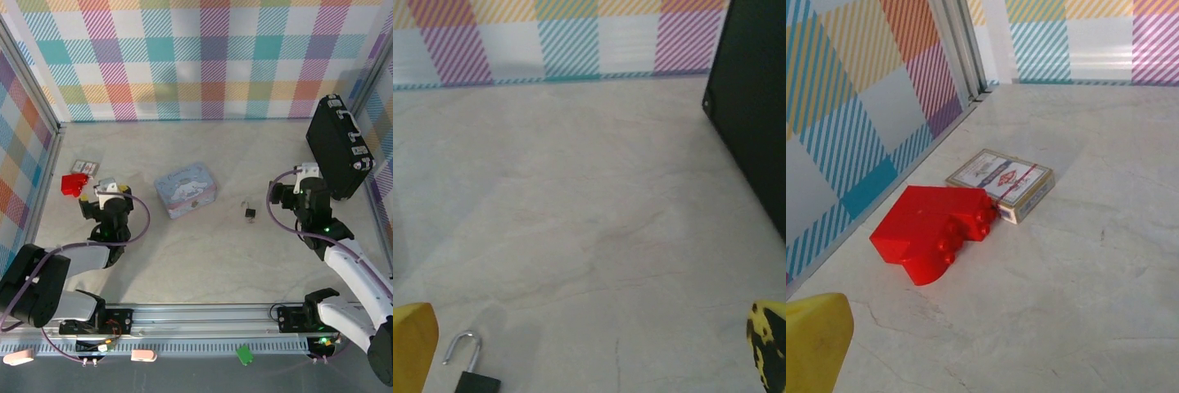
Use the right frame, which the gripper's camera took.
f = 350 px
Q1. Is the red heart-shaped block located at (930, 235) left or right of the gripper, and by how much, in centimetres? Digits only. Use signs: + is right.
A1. -6.9

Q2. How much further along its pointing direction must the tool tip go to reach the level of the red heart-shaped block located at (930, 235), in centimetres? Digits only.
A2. 14.7

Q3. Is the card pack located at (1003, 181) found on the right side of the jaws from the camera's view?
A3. No.

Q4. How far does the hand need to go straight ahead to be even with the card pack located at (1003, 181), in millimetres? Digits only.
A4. 214

